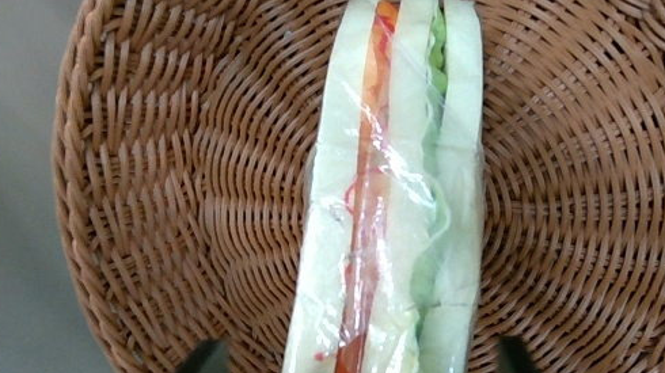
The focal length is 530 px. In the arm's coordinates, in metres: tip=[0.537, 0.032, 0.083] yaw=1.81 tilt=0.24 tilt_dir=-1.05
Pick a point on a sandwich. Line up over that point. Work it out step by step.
Sandwich: at (390, 233)
Going straight down, the gripper lands at: (357, 326)
Error right in the image ~ 0.013 m
Error up in the image ~ 0.035 m
Image right, in the arm's axes = (cos(yaw), sin(yaw)) = (cos(1.81), sin(1.81)) = (-0.237, 0.972)
Image up, in the arm's axes = (-sin(yaw), cos(yaw)) = (-0.972, -0.237)
Move = error right * image right + error up * image up = 0.013 * (-0.237, 0.972) + 0.035 * (-0.972, -0.237) = (-0.037, 0.004) m
Goal = tip + move = (0.537, 0.032) + (-0.037, 0.004) = (0.500, 0.036) m
Distance to move = sqrt((-0.037)**2 + 0.004**2) = 0.037 m
Lined up before moving (within 0.02 m)? 0.037 >= 0.02, so no
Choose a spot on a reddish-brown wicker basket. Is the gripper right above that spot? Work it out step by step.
Reddish-brown wicker basket: at (163, 166)
Going straight down, the gripper lands at: (357, 326)
Error right in the image ~ -0.112 m
Error up in the image ~ 0.030 m
Image right, in the arm's axes = (cos(yaw), sin(yaw)) = (cos(1.81), sin(1.81)) = (-0.237, 0.972)
Image up, in the arm's axes = (-sin(yaw), cos(yaw)) = (-0.972, -0.237)
Move = error right * image right + error up * image up = -0.112 * (-0.237, 0.972) + 0.030 * (-0.972, -0.237) = (-0.003, -0.116) m
Goal = tip + move = (0.537, 0.032) + (-0.003, -0.116) = (0.534, -0.084) m
Distance to move = sqrt((-0.003)**2 + (-0.116)**2) = 0.116 m
Lined up (within 0.02 m)? 0.116 >= 0.02, so no
